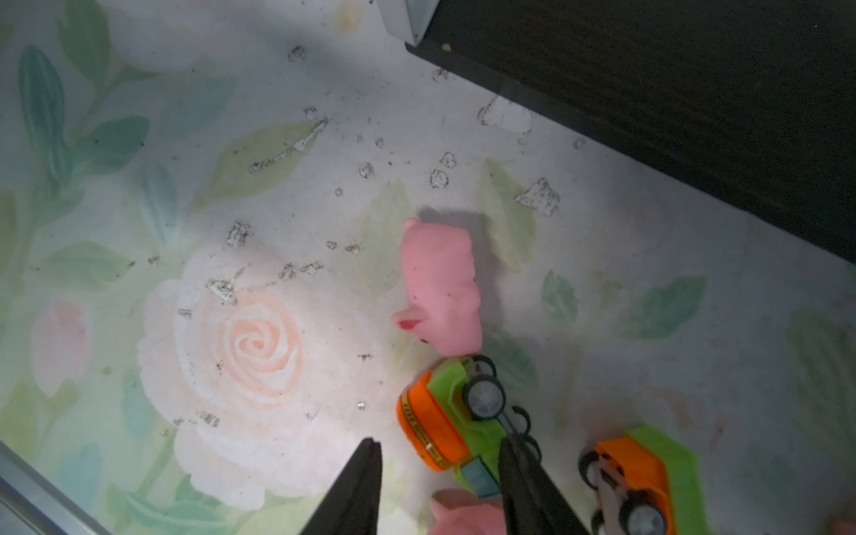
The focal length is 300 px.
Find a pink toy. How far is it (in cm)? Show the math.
Location: (441, 316)
Opposite edges: (435, 348), (449, 226)
Apparent size = √((449 - 435)² + (348 - 226)²) = 123 px
Physical size ≈ 4.3 cm
Depth = focal length · physical size / apparent size = 300 · 4.3 / 123 = 10.5 cm
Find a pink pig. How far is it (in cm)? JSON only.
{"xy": [465, 515], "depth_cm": 11.7}
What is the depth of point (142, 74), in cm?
13.8
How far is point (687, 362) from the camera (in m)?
0.12
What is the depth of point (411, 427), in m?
0.11
